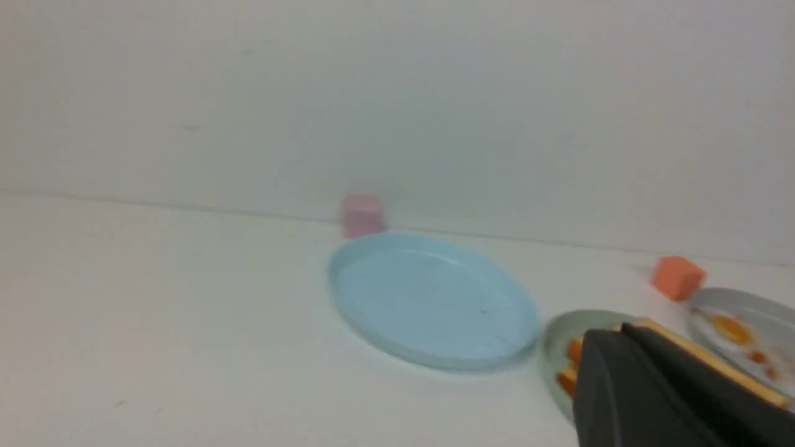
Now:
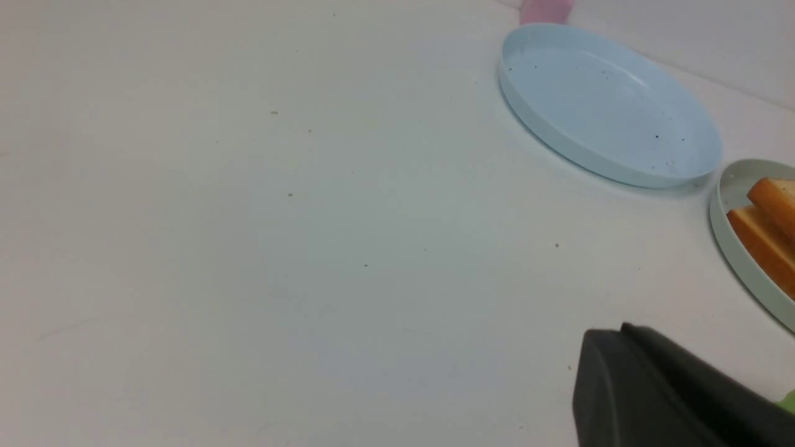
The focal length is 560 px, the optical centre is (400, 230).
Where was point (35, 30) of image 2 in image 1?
out of view
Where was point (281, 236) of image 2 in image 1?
out of view
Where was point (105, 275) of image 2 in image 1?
out of view
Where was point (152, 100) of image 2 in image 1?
out of view
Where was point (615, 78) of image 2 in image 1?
[438, 265]
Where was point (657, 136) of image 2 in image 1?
[484, 312]
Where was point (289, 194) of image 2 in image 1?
out of view
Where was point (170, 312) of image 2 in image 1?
out of view
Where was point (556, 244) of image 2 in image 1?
out of view
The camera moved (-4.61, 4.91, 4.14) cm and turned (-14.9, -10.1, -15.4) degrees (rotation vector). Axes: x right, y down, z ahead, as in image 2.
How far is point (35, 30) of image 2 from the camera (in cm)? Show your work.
Same point in image 1: out of view, so can't triangulate
Estimated depth ≈ 31.2 cm
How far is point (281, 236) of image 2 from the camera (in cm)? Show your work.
Same point in image 1: out of view, so can't triangulate
Estimated depth ≈ 27.0 cm
